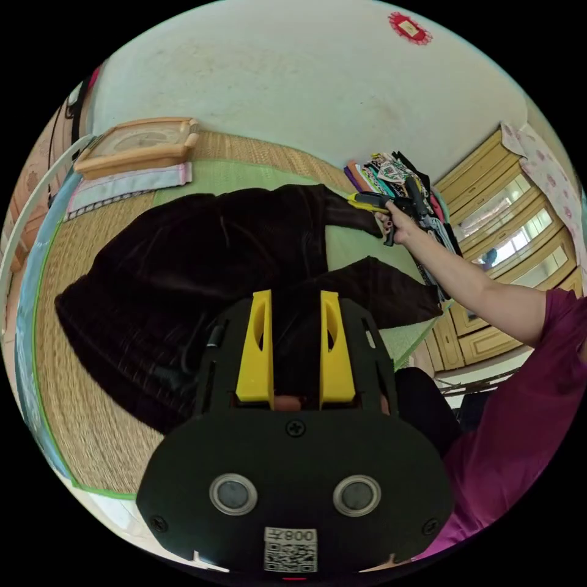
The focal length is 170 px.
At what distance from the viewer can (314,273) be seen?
367 millimetres

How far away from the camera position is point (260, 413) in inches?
2.01

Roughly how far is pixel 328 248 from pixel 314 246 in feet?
0.243

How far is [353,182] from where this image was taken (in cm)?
84.1

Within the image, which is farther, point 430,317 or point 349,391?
point 430,317

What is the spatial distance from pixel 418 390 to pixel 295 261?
0.522m

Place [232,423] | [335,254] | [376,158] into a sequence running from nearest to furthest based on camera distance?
[232,423] < [335,254] < [376,158]

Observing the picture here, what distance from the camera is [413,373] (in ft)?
1.487

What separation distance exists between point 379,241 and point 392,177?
0.424 m

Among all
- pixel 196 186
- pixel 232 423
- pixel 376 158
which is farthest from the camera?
pixel 376 158

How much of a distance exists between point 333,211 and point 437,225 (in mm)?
617

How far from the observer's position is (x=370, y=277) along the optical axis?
1.526 ft

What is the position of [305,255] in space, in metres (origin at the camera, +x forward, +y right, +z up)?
(0.371, 0.023, 0.095)

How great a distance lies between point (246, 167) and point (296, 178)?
0.196 metres

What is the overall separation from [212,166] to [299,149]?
0.555 metres

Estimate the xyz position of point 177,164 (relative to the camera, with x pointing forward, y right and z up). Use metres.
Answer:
(0.303, -0.311, 0.356)

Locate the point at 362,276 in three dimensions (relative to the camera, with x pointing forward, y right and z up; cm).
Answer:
(44.7, 18.5, 6.2)

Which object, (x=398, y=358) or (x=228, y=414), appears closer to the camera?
(x=228, y=414)

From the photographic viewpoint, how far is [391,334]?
42.9 centimetres

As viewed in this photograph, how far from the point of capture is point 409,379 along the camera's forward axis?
1.438ft

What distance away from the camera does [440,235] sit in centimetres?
66.2

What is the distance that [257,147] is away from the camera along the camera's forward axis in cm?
52.8
